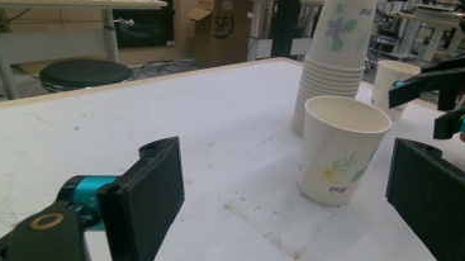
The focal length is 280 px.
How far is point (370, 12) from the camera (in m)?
0.286
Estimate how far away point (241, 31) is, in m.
2.636
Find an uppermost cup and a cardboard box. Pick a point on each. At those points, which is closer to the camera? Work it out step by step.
Uppermost cup: at (340, 41), depth ≈ 29.4 cm
Cardboard box: at (218, 14), depth ≈ 245.2 cm
Compare the depths: 29.4 < 245.2
Answer: uppermost cup
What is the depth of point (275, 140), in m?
0.343
